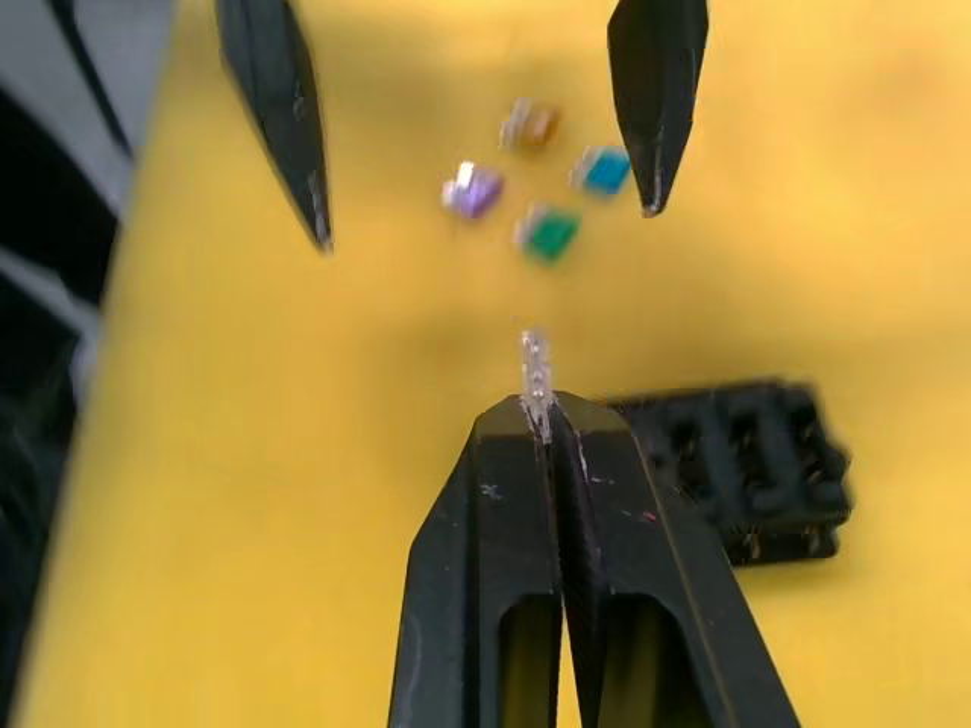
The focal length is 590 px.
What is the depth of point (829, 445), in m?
0.14
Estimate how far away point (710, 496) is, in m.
0.14
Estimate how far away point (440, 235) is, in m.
0.22
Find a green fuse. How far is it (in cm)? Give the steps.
Location: (548, 228)
Edges: (524, 220), (569, 242)
Size in pixels = √((569 − 524)² + (242 − 220)²) = 50 px
Actual size ≈ 1.9 cm
Distance from the camera = focal length × actual size / size in pixels = 590 × 1.9 / 50 = 22.4 cm
